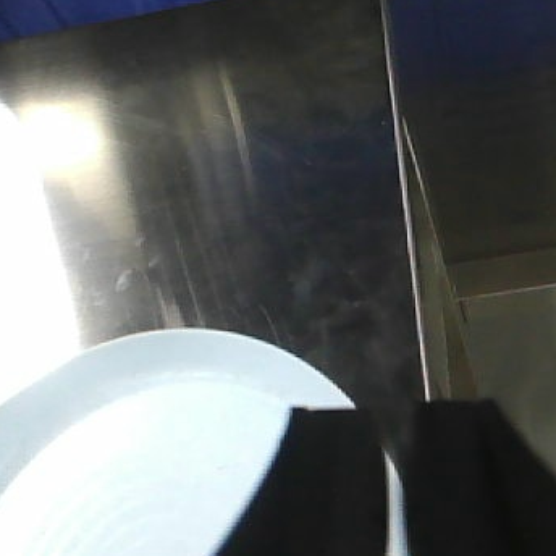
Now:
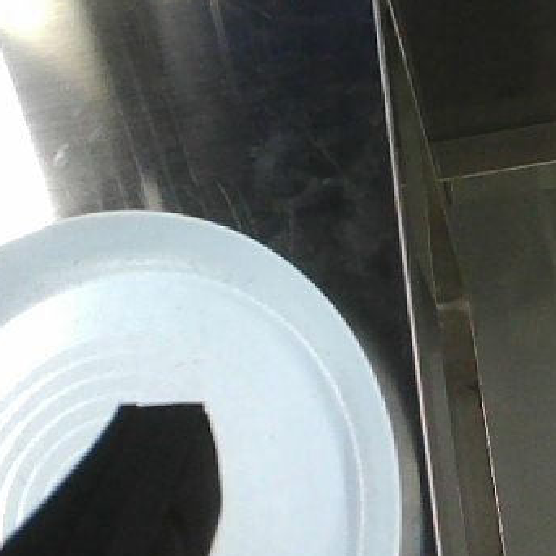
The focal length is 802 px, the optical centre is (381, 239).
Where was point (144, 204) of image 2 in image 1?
[196, 323]
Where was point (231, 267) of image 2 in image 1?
[272, 379]
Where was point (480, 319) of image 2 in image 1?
hidden
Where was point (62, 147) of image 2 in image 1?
[124, 273]
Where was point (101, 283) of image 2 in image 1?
[156, 393]
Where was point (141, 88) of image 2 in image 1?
[196, 221]
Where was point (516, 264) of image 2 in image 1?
[532, 382]
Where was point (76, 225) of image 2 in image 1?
[139, 341]
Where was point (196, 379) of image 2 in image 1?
[238, 480]
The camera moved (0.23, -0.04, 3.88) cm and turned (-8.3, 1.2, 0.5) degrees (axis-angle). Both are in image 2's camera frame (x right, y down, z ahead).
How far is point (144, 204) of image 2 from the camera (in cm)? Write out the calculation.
In image 1: (196, 323)
Lens distortion: small
With the camera's turn undone = (196, 323) rotated by (8.3, -1.2, -0.5) degrees = (179, 208)
Shift in x = 179 - 144 = 35 px
Pixels from centre = 179 - 381 = -202 px
Depth = (focal length * move right - pixels from centre * move ahead) / shift = (802 * 0.23 - (-202) * 3.88) / 35 = (184.46 - (-783.76)) / 35 = 968.22 / 35 = 27.7 cm
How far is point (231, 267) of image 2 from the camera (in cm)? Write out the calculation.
In image 1: (272, 379)
Lens distortion: small
With the camera's turn undone = (272, 379) rotated by (8.3, -1.2, -0.5) degrees = (257, 263)
Shift in x = 257 - 231 = 26 px
Pixels from centre = 257 - 381 = -124 px
Depth = (focal length * move right - pixels from centre * move ahead) / shift = (802 * 0.23 - (-124) * 3.88) / 26 = (184.46 - (-481.12)) / 26 = 665.58 / 26 = 25.6 cm
